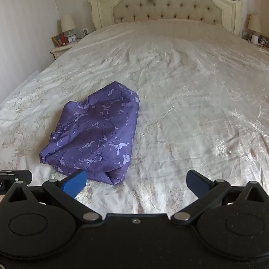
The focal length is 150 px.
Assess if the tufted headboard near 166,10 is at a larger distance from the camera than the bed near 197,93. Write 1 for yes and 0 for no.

1

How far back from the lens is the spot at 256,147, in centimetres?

29.5

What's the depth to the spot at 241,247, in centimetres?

3.2

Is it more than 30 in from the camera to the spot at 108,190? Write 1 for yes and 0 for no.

0

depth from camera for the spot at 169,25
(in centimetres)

118.0

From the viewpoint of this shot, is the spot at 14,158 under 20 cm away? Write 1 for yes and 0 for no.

0

